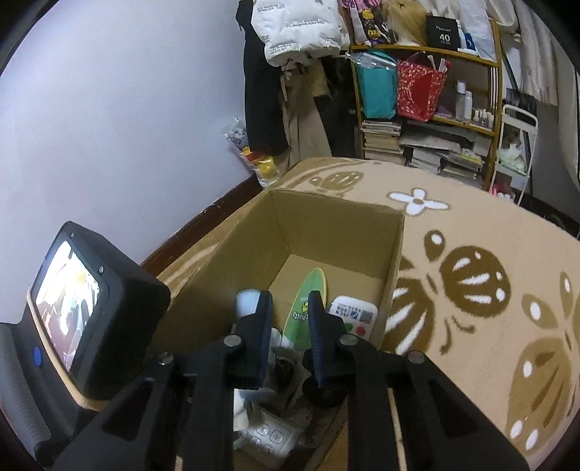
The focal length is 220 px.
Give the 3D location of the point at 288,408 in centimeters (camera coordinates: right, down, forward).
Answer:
(-0.2, 14.9, 15.7)

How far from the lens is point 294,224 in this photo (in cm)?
26.1

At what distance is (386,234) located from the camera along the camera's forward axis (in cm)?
20.1

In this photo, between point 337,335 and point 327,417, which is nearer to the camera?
point 337,335

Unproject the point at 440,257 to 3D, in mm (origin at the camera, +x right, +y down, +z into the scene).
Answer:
(200, 23, 250)

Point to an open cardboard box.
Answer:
(326,225)

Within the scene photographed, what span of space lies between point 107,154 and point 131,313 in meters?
1.022

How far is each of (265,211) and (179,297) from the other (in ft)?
0.408

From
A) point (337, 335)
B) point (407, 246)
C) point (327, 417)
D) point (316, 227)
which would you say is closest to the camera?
point (337, 335)

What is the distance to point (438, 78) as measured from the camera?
0.547 metres

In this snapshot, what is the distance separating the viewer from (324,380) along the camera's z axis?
2.48 inches

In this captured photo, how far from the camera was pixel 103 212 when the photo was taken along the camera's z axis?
73.6 cm

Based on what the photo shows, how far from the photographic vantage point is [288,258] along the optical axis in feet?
0.997

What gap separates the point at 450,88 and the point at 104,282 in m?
1.237

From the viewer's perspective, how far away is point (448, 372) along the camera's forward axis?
0.512 ft

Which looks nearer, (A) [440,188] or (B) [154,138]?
(A) [440,188]

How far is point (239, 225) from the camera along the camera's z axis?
206 mm

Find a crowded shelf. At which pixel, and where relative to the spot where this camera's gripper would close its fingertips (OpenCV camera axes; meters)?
(428, 120), offset (0.578, -0.540, 0.577)

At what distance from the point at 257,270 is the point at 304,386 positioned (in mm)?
136
